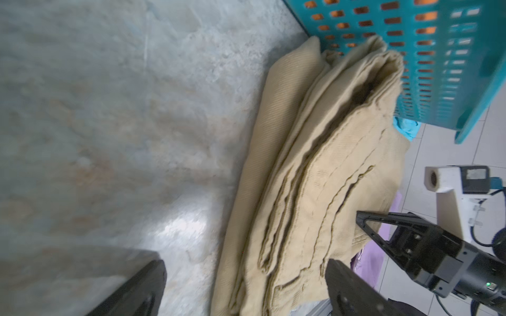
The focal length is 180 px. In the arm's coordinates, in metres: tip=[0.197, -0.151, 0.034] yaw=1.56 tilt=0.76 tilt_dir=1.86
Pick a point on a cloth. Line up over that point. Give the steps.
Cloth: at (324, 165)
Spot straight below the gripper: (221, 235)
Error right in the picture ≈ 0.065 m
Error up in the picture ≈ 0.038 m
Picture right, in the arm's axes = (cos(yaw), sin(yaw)) = (cos(1.56), sin(1.56)) = (0.011, 1.000)
Picture up, in the arm's axes = (-sin(yaw), cos(yaw)) = (-1.000, 0.011)
Move = error right × picture right + error up × picture up = 0.065 × (0.011, 1.000) + 0.038 × (-1.000, 0.011) = (-0.037, 0.065) m
Goal = tip + move = (0.197, -0.151) + (-0.037, 0.065) = (0.160, -0.086) m
Length of the move = √((-0.037)² + 0.065²) = 0.075 m
Lined up before the move (within 0.02 m)? 0.075 ≥ 0.02, so no
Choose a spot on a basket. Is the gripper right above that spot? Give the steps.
Basket: at (447, 35)
Spot straight below the gripper: (221, 235)
Error right in the picture ≈ 0.095 m
Error up in the picture ≈ 0.107 m
Picture right, in the arm's axes = (cos(yaw), sin(yaw)) = (cos(1.56), sin(1.56)) = (0.011, 1.000)
Picture up, in the arm's axes = (-sin(yaw), cos(yaw)) = (-1.000, 0.011)
Move = error right × picture right + error up × picture up = 0.095 × (0.011, 1.000) + 0.107 × (-1.000, 0.011) = (-0.106, 0.096) m
Goal = tip + move = (0.197, -0.151) + (-0.106, 0.096) = (0.091, -0.055) m
Length of the move = √((-0.106)² + 0.096²) = 0.143 m
Lined up (within 0.02 m)? 0.143 ≥ 0.02, so no
